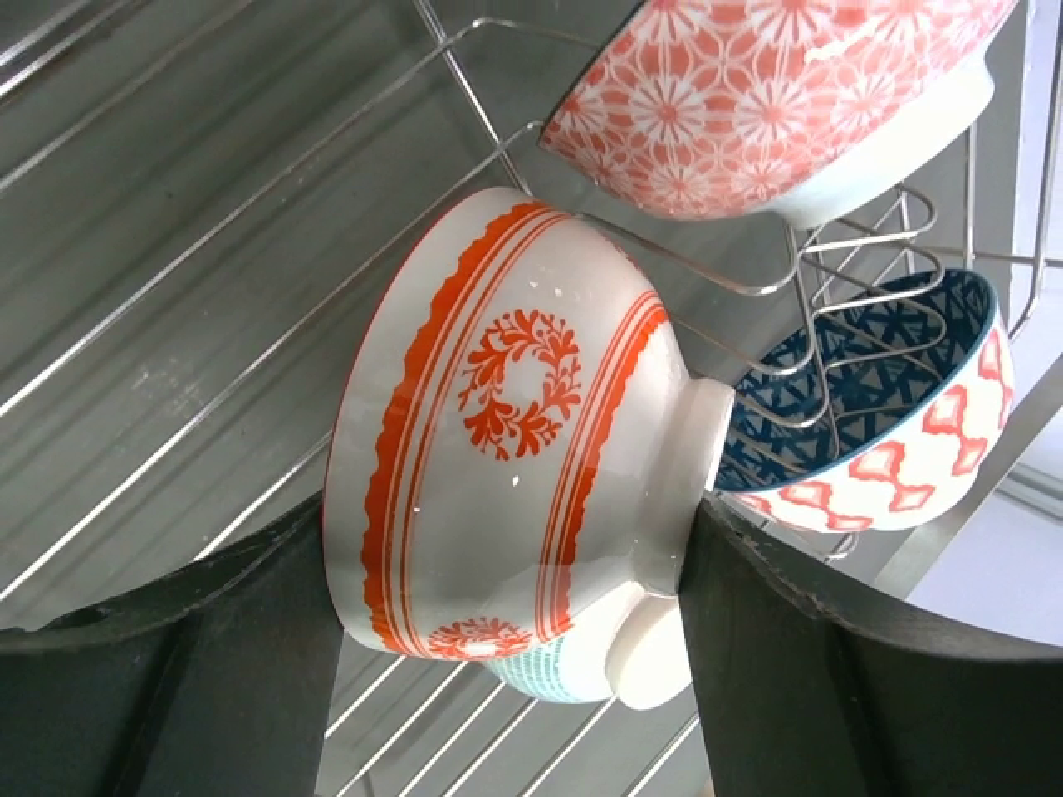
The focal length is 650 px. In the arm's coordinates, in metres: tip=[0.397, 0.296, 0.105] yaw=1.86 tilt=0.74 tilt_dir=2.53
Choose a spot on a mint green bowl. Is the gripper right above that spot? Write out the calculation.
Mint green bowl: pixel (573, 673)
Spot straight below the gripper: (515, 492)
Gap right in the image: about 0.036 m
Gap up in the image: about -0.095 m
Image right, in the arm's axes = (cos(yaw), sin(yaw)) = (cos(1.86), sin(1.86)) = (-0.285, 0.958)
Image up, in the arm's axes = (-sin(yaw), cos(yaw)) = (-0.958, -0.285)
Move = gap right * image right + gap up * image up = 0.036 * (-0.285, 0.958) + (-0.095) * (-0.958, -0.285) = (0.081, 0.062) m
Goal = tip + move = (0.397, 0.296) + (0.081, 0.062) = (0.478, 0.358) m
Length of the move = sqrt(0.081^2 + 0.062^2) = 0.102 m
Lined up (within 0.02 m)? 0.102 >= 0.02, so no
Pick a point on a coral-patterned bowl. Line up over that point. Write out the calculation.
Coral-patterned bowl: pixel (764, 85)
Spot straight below the gripper: (515, 492)
Gap right in the image: about 0.031 m
Gap up in the image: about 0.085 m
Image right, in the arm's axes = (cos(yaw), sin(yaw)) = (cos(1.86), sin(1.86)) = (-0.285, 0.958)
Image up, in the arm's axes = (-sin(yaw), cos(yaw)) = (-0.958, -0.285)
Move = gap right * image right + gap up * image up = 0.031 * (-0.285, 0.958) + 0.085 * (-0.958, -0.285) = (-0.090, 0.005) m
Goal = tip + move = (0.397, 0.296) + (-0.090, 0.005) = (0.307, 0.301) m
Length of the move = sqrt((-0.090)^2 + 0.005^2) = 0.090 m
Already lined up (within 0.02 m)? 0.090 >= 0.02, so no
